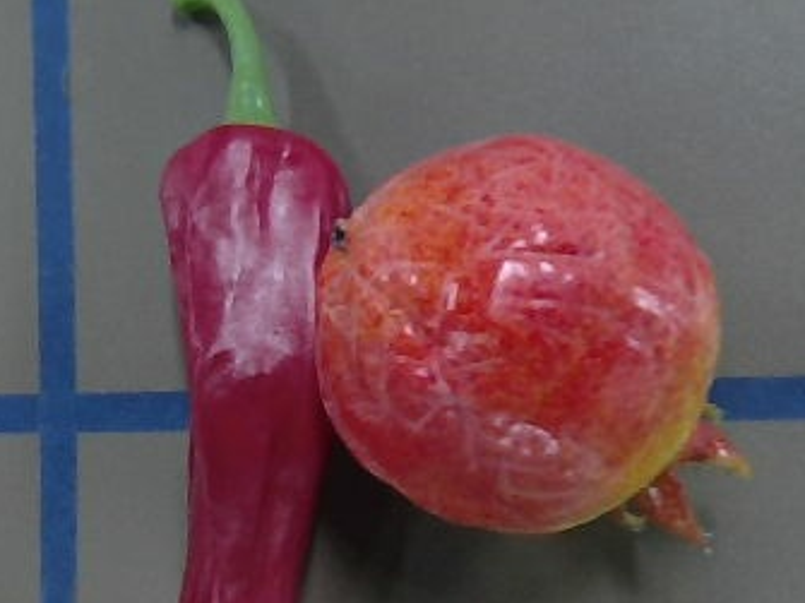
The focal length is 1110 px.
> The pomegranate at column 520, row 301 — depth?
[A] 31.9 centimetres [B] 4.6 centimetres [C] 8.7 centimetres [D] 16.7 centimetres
[D]
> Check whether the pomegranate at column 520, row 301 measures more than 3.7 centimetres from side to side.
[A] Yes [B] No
[A]
